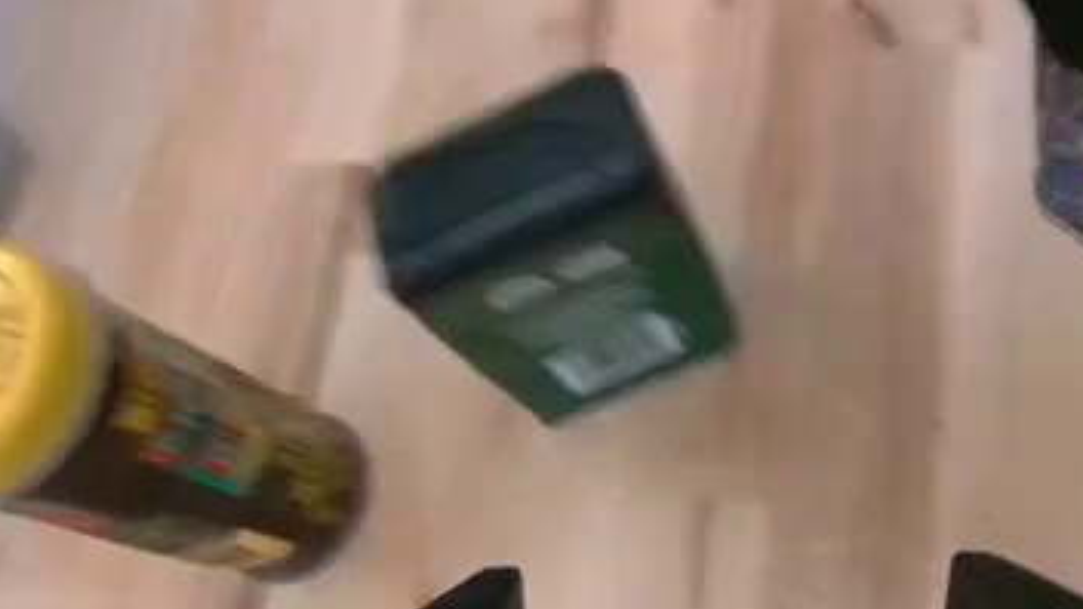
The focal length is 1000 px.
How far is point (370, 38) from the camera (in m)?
0.321
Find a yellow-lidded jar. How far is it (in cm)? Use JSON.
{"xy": [38, 410], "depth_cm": 17.5}
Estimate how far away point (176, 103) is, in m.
0.338
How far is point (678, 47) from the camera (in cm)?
28.6
